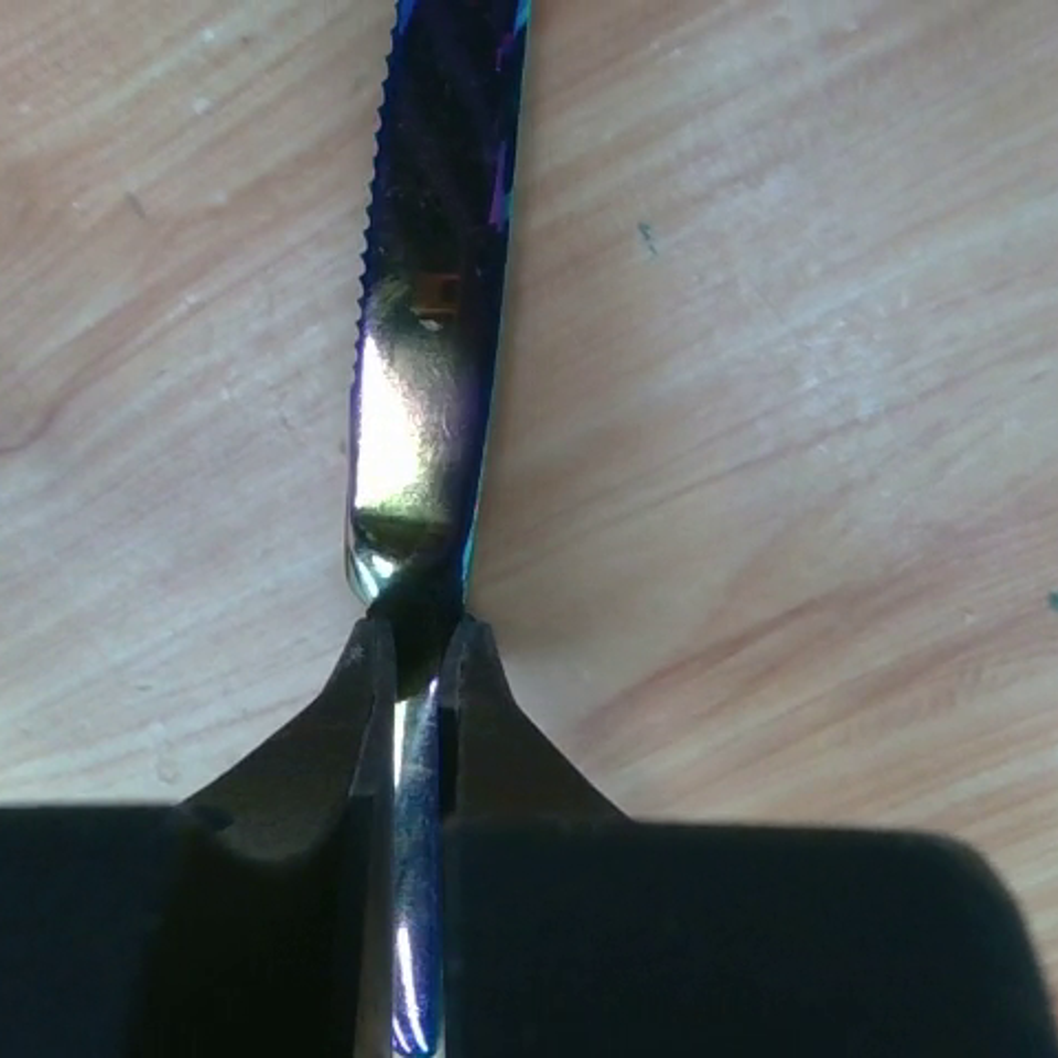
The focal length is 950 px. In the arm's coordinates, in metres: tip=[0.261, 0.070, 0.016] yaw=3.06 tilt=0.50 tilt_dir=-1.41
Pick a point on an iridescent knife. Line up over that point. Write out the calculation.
Iridescent knife: at (455, 60)
Going straight down, the gripper lands at: (435, 637)
Gap right in the image ≈ 0.004 m
Gap up in the image ≈ 0.084 m
Image right, in the arm's axes = (cos(yaw), sin(yaw)) = (cos(3.06), sin(3.06)) = (-0.997, 0.082)
Image up, in the arm's axes = (-sin(yaw), cos(yaw)) = (-0.082, -0.997)
Move = gap right * image right + gap up * image up = 0.004 * (-0.997, 0.082) + 0.084 * (-0.082, -0.997) = (-0.011, -0.083) m
New position = tip + move = (0.261, 0.070) + (-0.011, -0.083) = (0.250, -0.013) m
Distance to move = sqrt((-0.011)^2 + (-0.083)^2) = 0.084 m
Already lined up (within 0.02 m)? 0.084 >= 0.02, so no
